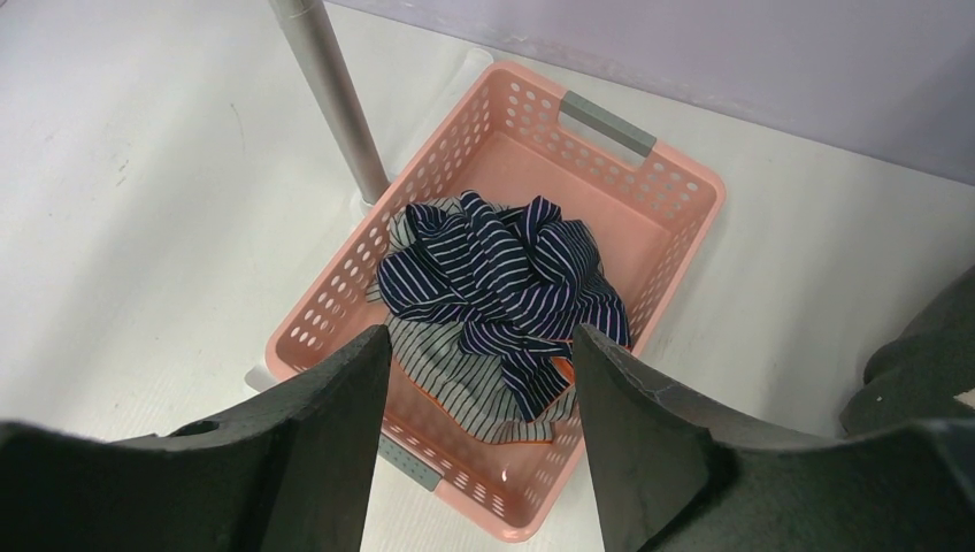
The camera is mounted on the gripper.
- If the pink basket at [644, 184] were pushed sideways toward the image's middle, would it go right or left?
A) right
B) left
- B) left
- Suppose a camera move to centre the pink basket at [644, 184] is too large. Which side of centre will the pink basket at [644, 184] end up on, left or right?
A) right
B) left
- B) left
